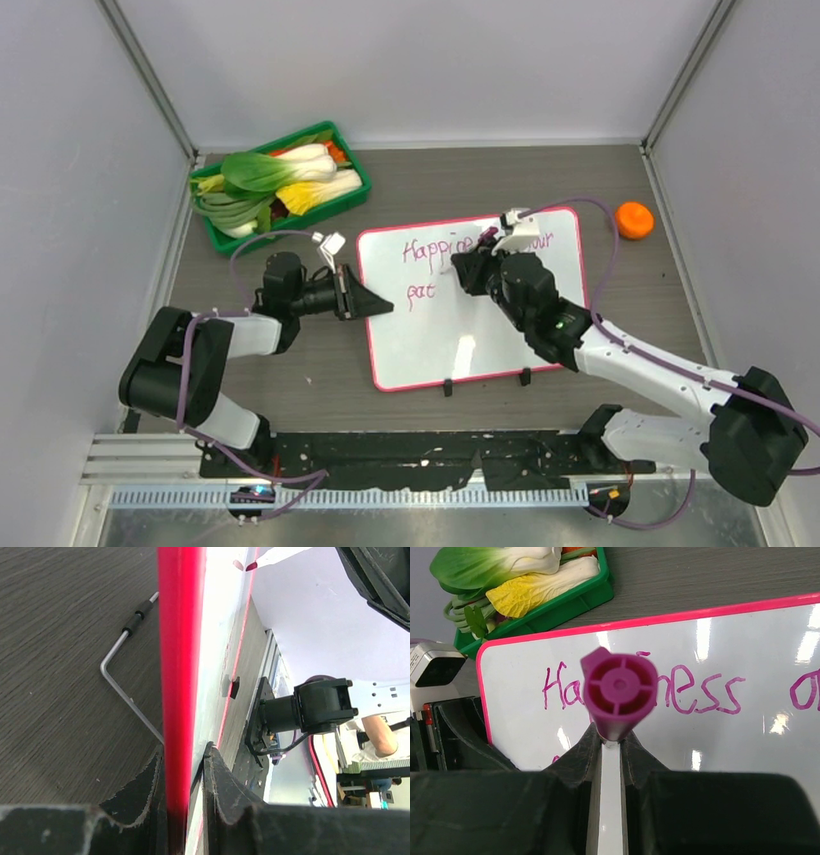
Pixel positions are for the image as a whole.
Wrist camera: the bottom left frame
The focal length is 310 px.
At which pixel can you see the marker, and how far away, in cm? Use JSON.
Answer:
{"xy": [291, 548], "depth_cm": 17.9}

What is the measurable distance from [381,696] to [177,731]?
49.9 centimetres

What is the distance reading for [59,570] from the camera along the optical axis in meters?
0.23

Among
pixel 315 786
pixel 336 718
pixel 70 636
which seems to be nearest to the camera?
pixel 70 636

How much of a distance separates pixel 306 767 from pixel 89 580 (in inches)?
29.09

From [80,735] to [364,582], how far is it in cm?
21.7

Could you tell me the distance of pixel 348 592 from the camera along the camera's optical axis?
69.8cm

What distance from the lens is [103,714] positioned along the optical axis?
9.28 inches

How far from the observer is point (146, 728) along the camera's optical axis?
280 millimetres

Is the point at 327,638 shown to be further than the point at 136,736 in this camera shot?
Yes

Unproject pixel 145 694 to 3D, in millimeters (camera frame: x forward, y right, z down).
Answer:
(288, -56, -6)

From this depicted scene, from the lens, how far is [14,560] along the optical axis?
0.20m

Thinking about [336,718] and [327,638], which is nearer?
[336,718]

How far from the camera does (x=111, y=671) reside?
0.26 meters

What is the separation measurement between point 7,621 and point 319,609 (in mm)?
690

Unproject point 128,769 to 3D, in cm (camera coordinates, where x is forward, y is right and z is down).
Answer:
(24.9, -6.3, 5.6)

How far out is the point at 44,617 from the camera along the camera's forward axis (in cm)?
20.7

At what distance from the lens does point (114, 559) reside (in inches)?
11.33
